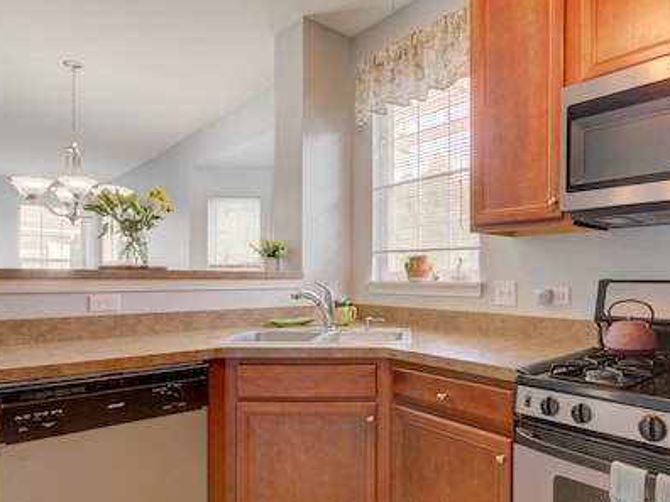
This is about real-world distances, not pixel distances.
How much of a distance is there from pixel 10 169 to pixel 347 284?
249 inches

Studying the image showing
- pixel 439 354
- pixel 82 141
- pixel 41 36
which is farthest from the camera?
pixel 82 141

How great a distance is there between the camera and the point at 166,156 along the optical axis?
20.2 ft

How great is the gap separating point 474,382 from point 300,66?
219 centimetres

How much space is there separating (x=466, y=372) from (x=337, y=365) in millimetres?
537

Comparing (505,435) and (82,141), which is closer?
(505,435)

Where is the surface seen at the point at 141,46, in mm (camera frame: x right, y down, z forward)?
(-1226, -1326, 3452)

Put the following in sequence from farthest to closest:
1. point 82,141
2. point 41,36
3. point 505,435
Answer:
point 82,141, point 41,36, point 505,435

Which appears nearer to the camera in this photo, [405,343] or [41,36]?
[405,343]

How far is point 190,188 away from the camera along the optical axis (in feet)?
18.4

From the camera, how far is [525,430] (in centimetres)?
132

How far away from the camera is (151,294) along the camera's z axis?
238 centimetres

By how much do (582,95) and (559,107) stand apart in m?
0.13

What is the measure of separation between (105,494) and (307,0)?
251 centimetres

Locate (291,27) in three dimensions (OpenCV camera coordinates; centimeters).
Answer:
(-24, -134, 306)

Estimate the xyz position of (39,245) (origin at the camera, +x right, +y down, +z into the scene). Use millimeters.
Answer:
(-4308, -50, 7998)

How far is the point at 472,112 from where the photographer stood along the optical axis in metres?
1.95

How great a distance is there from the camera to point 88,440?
5.48 ft

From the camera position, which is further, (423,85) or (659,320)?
(423,85)

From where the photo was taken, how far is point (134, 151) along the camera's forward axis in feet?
20.1

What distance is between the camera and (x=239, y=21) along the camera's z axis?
10.0ft

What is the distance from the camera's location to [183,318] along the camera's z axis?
2.46 metres

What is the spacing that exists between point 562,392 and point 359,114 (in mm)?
2127
